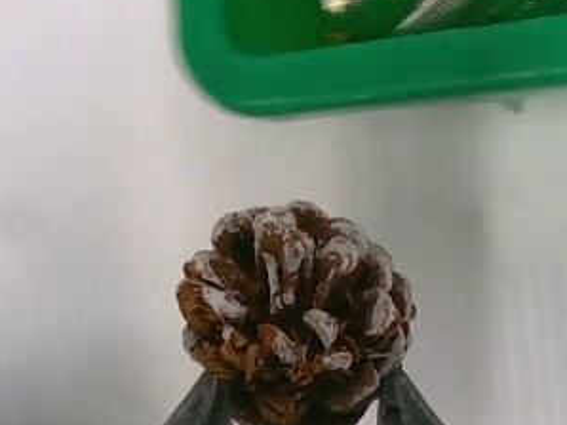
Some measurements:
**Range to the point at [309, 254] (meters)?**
0.131 m

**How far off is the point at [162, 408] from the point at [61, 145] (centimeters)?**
9.3 cm

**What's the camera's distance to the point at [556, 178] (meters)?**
0.187 m

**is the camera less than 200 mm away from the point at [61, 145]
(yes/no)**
no

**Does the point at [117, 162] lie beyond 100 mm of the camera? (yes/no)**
yes

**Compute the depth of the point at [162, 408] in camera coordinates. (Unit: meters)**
0.237 m

